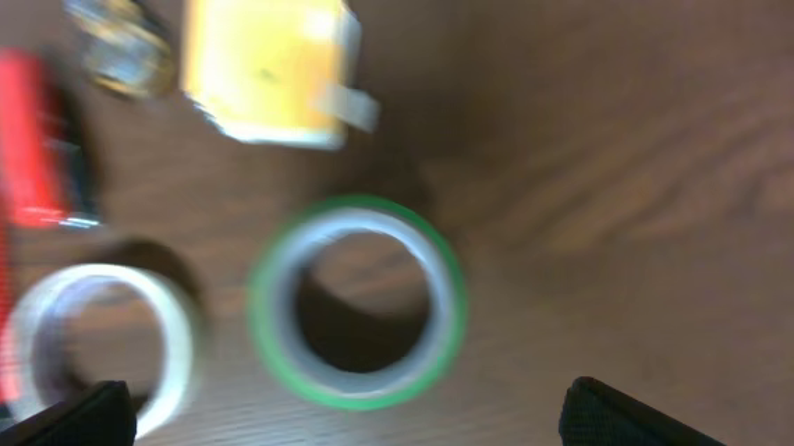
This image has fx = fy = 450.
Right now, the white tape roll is 20.7 centimeters from the gripper tips.
